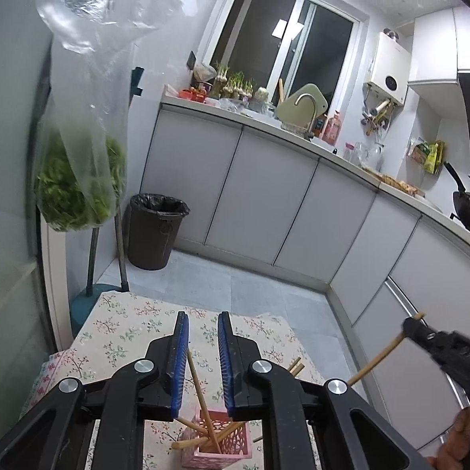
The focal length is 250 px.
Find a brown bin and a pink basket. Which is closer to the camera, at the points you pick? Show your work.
Brown bin: at (157, 215), depth ≈ 99.3 cm
Pink basket: at (236, 445), depth ≈ 28.1 cm
Depths: 28.1 < 99.3
Answer: pink basket
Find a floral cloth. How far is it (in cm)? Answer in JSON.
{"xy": [119, 329], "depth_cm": 48.3}
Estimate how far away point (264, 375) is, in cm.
7.3
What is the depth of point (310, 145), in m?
1.01
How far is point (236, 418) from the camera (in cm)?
6.8
